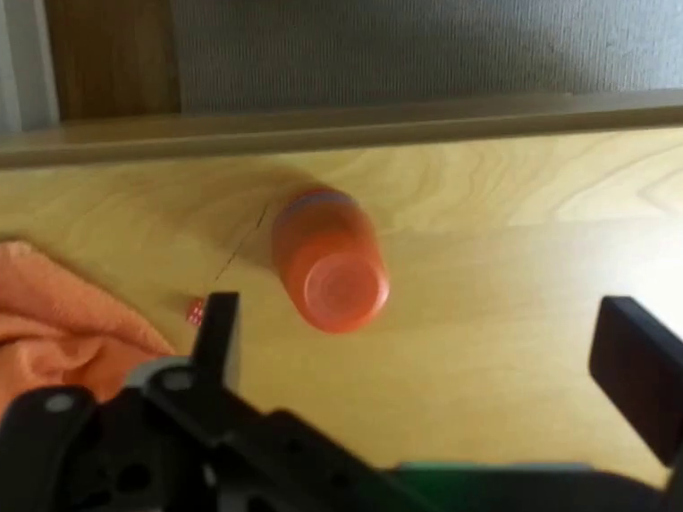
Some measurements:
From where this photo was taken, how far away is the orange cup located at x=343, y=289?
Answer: Around 38.5 centimeters
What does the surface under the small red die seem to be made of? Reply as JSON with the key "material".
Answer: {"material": "wood"}
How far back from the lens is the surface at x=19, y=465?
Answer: Around 8.9 centimeters
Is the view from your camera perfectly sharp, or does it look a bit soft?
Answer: It looks a bit soft, with some blur across the picture.
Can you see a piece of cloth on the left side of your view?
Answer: Yes, there is a crumpled cloth on the left.
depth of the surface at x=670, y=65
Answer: Around 127.8 centimeters
